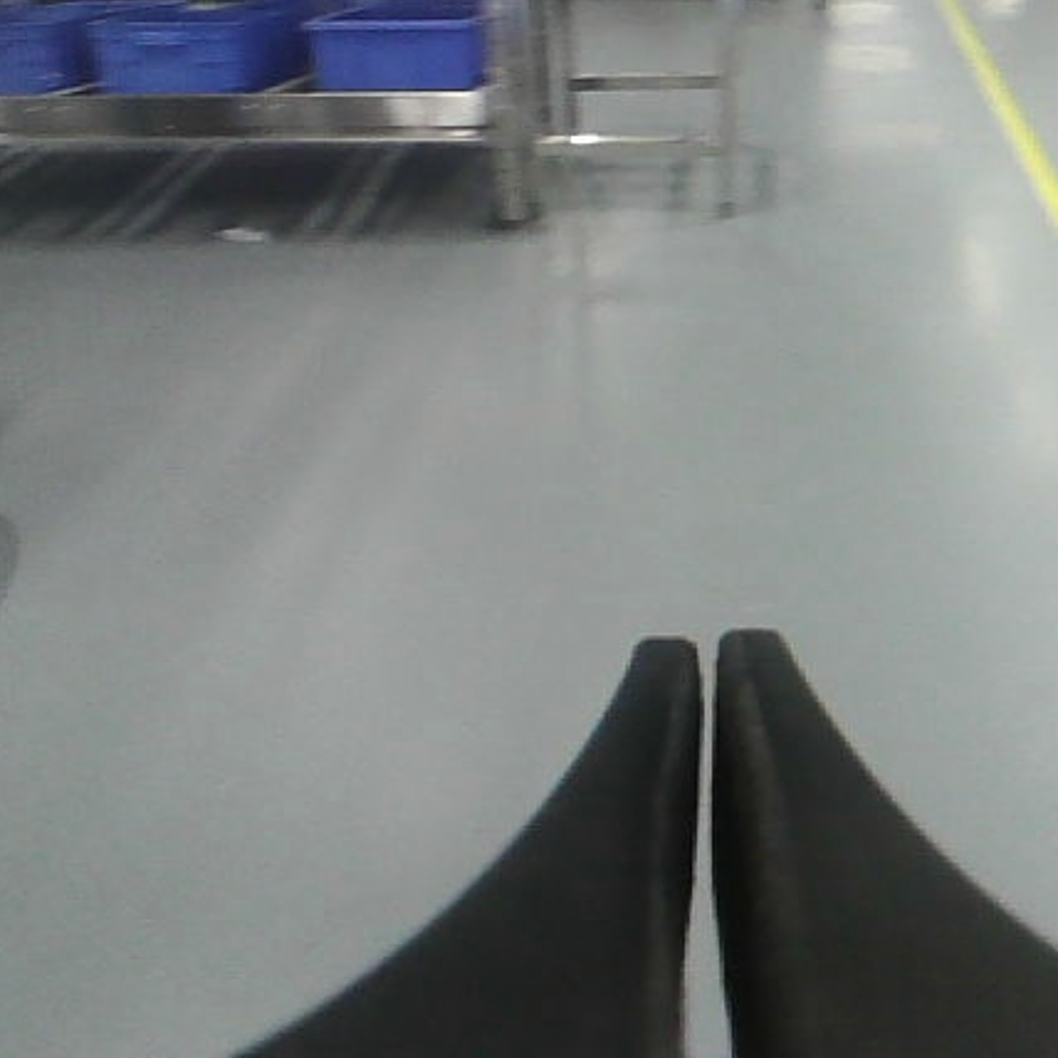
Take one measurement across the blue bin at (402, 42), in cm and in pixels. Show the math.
Physical size ≈ 35.3 cm
Edge pixels: (312, 42), (483, 42)
Apparent size = 483 - 312 = 171 px
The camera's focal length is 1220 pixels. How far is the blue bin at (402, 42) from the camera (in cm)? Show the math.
Depth = focal length × physical size / apparent size = 1220 × 35.3 / 171 = 251.8 cm
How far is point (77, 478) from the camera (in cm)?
200.0
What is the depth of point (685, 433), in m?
2.067
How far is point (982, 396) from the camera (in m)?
2.153
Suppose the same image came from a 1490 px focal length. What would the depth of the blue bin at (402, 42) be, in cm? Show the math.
Depth = focal length × physical size / apparent size = 1490 × 35.3 / 171 = 307.6 cm
